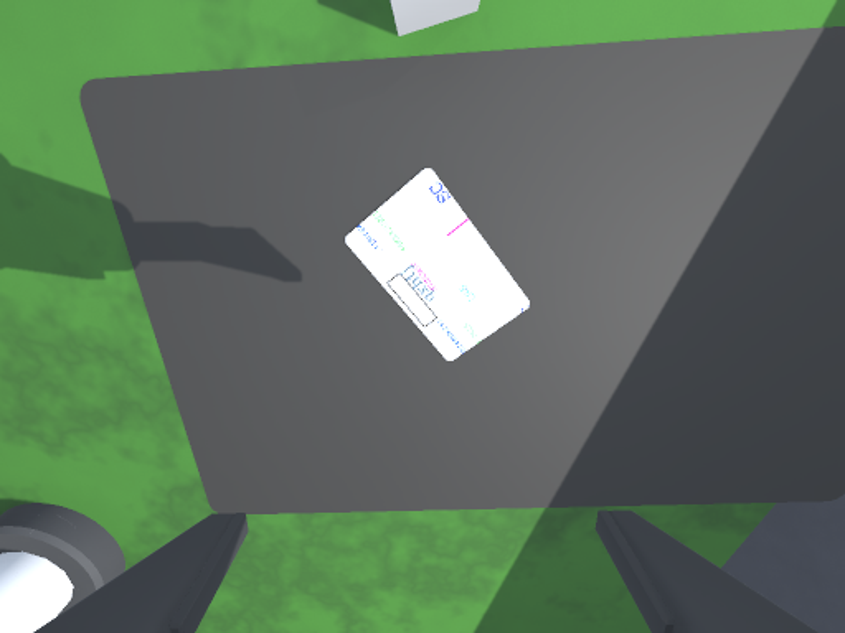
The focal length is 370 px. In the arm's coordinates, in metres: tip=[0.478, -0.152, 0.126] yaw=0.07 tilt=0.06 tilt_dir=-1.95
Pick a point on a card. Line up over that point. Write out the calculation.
Card: at (438, 266)
Where the gripper would land: (427, 335)
Offset right in the image ≈ 0.005 m
Offset up in the image ≈ 0.038 m
Image right, in the arm's axes = (cos(yaw), sin(yaw)) = (cos(0.07), sin(0.07)) = (0.998, 0.070)
Image up, in the arm's axes = (-sin(yaw), cos(yaw)) = (-0.070, 0.998)
Move = offset right × image right + offset up × image up = 0.005 × (0.998, 0.070) + 0.038 × (-0.070, 0.998) = (0.002, 0.038) m
Target = tip + move = (0.478, -0.152) + (0.002, 0.038) = (0.480, -0.114) m
Distance to move = √(0.002² + 0.038²) = 0.038 m
Lined up to begin with (within 0.02 m)? 0.038 ≥ 0.02, so no
